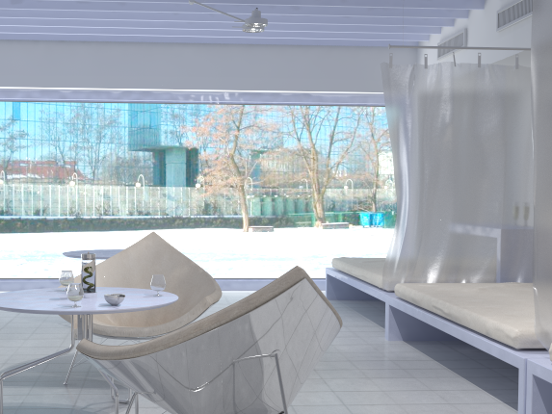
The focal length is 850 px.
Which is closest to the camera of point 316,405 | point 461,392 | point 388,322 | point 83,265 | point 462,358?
point 83,265

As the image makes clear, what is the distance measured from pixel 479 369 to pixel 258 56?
454 cm

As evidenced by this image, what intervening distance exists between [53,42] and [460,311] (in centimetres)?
534

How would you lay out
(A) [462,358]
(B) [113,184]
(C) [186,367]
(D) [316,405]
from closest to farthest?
(C) [186,367], (D) [316,405], (A) [462,358], (B) [113,184]

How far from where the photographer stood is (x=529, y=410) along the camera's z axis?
11.8 feet

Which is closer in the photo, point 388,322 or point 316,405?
point 316,405

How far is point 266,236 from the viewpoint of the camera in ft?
33.9

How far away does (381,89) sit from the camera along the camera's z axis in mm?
8654

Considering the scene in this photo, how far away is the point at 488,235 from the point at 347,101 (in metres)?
3.21

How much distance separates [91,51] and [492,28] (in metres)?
3.78

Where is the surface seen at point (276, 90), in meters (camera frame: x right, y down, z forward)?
(0.01, -1.16, 8.52)

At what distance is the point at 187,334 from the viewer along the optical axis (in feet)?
8.46

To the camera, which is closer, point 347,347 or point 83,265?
point 83,265

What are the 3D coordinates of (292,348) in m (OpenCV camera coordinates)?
(0.05, 0.46, 2.78)

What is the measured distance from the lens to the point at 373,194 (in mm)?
10480

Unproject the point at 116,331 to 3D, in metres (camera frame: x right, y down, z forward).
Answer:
(-0.80, 0.63, 4.23)

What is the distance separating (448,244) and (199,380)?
347 cm

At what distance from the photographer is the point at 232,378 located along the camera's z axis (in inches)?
107

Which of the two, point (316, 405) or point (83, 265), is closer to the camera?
point (83, 265)

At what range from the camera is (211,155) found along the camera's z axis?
10.2m

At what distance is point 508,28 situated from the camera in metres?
6.46

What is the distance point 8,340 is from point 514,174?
3585 mm

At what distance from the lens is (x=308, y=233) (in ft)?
34.1
